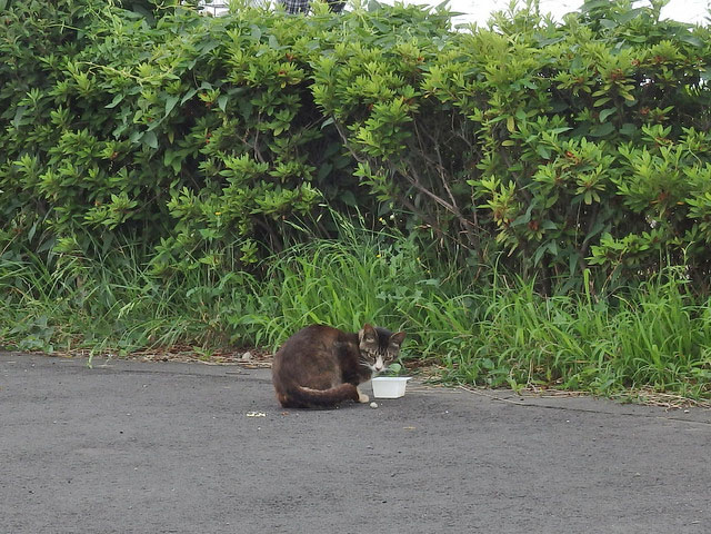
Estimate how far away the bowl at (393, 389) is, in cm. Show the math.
Endpoints: (371, 387), (406, 387)
Actual span ~ 9.8 cm
Span in pixels = 406 - 371 = 35 px
Focal length ~ 2380 px
Depth = focal length * actual span / span in pixels = 2380 * 9.8 / 35 = 666.4 cm
